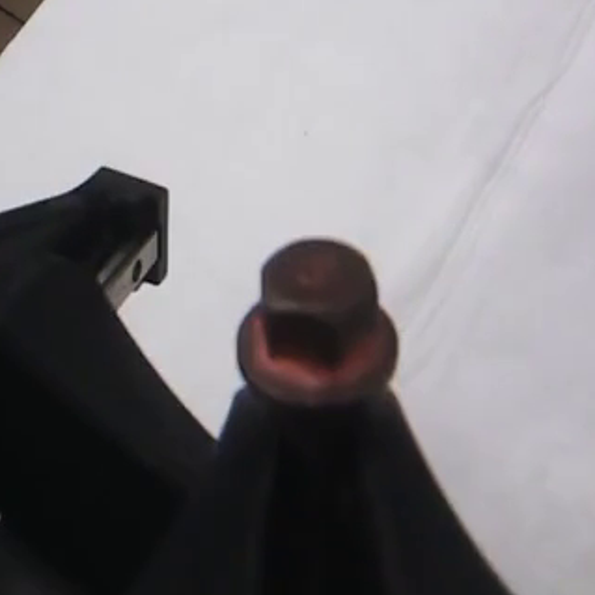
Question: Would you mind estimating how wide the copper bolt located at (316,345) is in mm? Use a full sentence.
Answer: The width across the copper bolt located at (316,345) works out to 16 mm.

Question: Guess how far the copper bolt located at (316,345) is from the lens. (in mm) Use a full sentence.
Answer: Judging by eye, the copper bolt located at (316,345) is 91 mm from the camera.

